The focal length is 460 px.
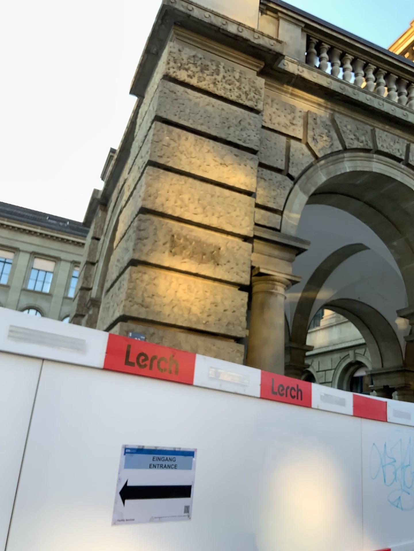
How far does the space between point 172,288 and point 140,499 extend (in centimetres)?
233

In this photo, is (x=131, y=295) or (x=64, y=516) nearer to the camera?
(x=64, y=516)

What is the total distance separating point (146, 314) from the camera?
12.9ft

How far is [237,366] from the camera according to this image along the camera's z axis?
2461 mm

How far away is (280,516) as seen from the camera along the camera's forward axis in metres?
2.50

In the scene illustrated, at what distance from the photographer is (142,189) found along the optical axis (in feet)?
14.2

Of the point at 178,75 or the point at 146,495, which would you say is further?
the point at 178,75

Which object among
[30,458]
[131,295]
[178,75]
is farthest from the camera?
[178,75]

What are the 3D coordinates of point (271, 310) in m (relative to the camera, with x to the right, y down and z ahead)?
(0.66, 0.41, 4.68)

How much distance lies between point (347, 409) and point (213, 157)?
2.74 metres

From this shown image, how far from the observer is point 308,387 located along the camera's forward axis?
287 centimetres

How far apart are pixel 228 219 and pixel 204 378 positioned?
2497mm

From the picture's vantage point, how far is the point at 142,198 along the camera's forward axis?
4.29 m

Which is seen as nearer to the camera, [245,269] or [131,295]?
[131,295]

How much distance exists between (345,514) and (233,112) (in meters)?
3.89

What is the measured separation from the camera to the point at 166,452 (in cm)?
203

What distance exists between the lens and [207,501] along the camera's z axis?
214 cm

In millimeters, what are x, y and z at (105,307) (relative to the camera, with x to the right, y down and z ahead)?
(-916, 348, 4219)

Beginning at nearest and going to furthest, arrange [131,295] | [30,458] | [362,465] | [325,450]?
[30,458] → [325,450] → [362,465] → [131,295]

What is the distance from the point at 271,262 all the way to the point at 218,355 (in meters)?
1.28

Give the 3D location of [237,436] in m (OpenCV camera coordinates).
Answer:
(0.16, 0.86, 2.37)

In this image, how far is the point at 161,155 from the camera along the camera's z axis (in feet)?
14.7

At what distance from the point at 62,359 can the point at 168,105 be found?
11.7ft
